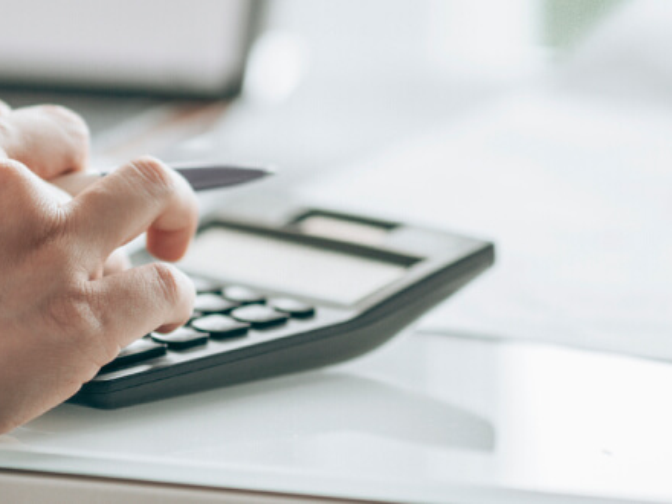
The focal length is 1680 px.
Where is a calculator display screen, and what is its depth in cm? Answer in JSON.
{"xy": [289, 266], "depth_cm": 47.4}
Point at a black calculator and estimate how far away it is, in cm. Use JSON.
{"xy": [286, 298], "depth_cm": 44.5}
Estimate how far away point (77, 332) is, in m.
0.375
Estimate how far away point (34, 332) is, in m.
0.370
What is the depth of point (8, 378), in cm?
36.5
